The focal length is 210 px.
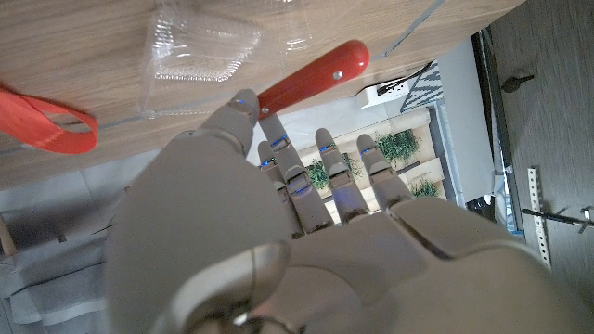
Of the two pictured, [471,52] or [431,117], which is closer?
[431,117]

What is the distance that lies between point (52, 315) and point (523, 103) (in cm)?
235.9

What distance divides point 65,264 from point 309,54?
837mm

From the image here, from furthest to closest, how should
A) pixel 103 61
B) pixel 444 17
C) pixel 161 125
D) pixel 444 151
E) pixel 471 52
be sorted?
pixel 471 52 > pixel 444 151 > pixel 161 125 > pixel 444 17 > pixel 103 61

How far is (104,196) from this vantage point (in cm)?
59.2

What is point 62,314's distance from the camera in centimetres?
57.2

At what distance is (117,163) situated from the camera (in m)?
0.59

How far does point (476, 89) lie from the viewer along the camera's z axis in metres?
1.47

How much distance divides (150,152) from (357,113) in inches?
25.70

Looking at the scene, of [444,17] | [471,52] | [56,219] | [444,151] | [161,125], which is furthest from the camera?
[471,52]

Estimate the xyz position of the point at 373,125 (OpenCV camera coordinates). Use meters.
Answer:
(0.273, -0.152, 0.710)

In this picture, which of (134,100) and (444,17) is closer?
(134,100)

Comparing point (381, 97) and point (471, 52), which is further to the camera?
point (471, 52)

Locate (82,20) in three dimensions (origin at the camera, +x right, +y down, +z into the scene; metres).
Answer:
(-0.151, -0.100, 0.147)

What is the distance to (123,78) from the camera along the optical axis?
0.743 feet

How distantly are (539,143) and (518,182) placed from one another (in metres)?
0.29

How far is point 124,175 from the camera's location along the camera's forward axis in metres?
0.60

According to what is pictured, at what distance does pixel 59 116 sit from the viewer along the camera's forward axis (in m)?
0.26

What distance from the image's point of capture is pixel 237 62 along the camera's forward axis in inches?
10.06

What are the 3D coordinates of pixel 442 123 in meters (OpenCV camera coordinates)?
(0.542, -0.168, 0.755)

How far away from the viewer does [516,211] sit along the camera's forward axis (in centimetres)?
148.7

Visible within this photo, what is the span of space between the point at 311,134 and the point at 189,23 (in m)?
0.51

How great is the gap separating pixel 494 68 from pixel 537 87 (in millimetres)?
294
